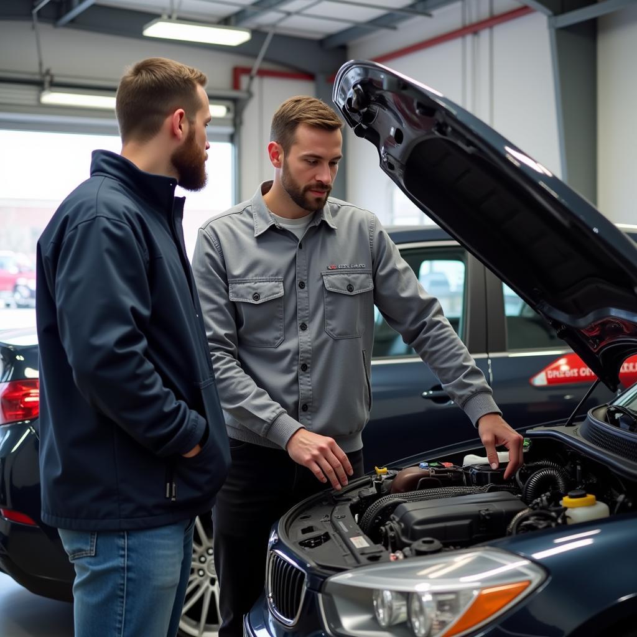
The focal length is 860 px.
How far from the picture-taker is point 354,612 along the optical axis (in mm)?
1638

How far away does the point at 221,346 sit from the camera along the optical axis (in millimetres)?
2322

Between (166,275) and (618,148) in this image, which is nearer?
(166,275)

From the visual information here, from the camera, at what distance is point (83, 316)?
5.29ft

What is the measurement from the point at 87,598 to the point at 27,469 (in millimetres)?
1298

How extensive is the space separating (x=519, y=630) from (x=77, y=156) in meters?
10.0

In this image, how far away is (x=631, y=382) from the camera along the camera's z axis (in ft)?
11.0

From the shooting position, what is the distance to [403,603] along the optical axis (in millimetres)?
1564

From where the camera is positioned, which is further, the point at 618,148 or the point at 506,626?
the point at 618,148

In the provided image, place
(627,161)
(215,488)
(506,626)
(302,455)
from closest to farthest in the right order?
(506,626)
(215,488)
(302,455)
(627,161)

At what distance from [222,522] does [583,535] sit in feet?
3.65

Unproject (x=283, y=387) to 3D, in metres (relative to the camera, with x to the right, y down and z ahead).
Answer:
(-0.10, 0.19, 2.35)

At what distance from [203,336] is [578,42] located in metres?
7.06

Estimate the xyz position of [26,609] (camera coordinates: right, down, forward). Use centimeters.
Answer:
(-122, 122, 361)

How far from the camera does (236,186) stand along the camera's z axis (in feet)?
37.1

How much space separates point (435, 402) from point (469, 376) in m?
0.97

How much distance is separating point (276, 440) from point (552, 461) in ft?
2.35

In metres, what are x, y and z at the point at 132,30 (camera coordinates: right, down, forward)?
(-2.19, -3.38, 10.12)

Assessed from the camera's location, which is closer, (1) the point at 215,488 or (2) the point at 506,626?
(2) the point at 506,626

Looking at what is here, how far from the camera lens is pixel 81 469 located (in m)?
1.67

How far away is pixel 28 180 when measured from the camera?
10453 mm

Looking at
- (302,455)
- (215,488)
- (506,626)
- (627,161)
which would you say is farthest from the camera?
(627,161)

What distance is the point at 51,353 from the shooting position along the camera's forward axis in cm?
171
